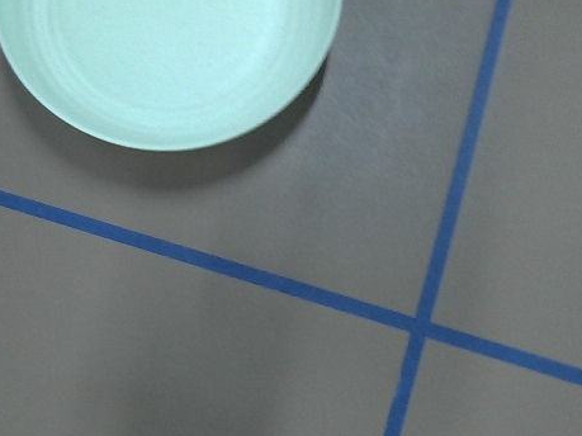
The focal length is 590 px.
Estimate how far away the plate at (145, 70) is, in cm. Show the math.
Actual size: about 18.9 cm
Opposite edges: (15, 72), (315, 72)
Size in the image = 315 - 15 = 300 px
Depth = focal length * actual size / size in the image = 590 * 18.9 / 300 = 37.2 cm
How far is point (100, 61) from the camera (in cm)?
38.5
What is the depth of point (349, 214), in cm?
37.7
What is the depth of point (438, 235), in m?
0.374
